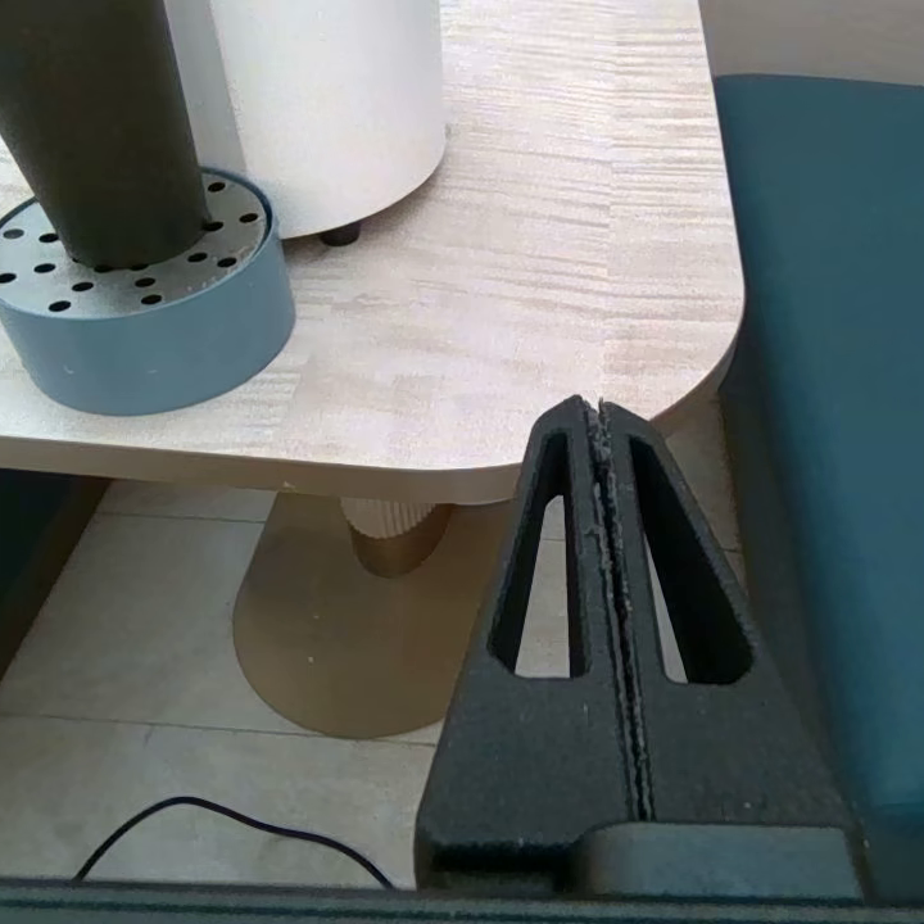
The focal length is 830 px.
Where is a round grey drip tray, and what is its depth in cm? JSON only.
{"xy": [137, 338], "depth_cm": 31.8}
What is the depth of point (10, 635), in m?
1.03
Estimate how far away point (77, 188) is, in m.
0.31
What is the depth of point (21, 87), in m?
0.28
